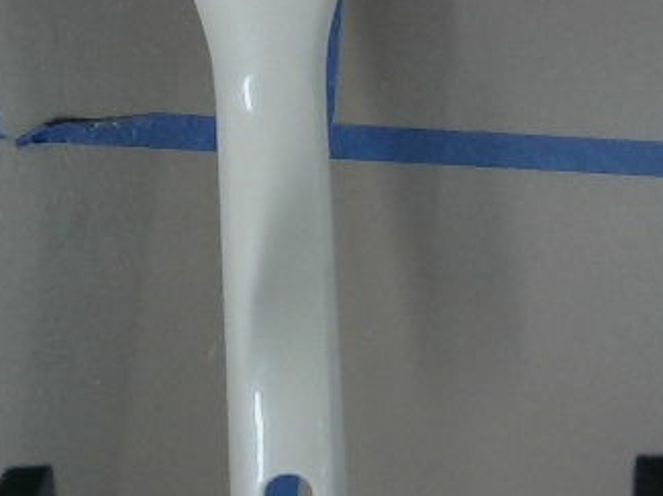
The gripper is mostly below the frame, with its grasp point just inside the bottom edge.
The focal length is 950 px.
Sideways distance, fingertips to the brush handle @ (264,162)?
Around 13mm left.
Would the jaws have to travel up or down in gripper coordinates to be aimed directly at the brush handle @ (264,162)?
It's up in the gripper's frame.
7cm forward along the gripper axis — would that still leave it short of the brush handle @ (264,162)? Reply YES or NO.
NO
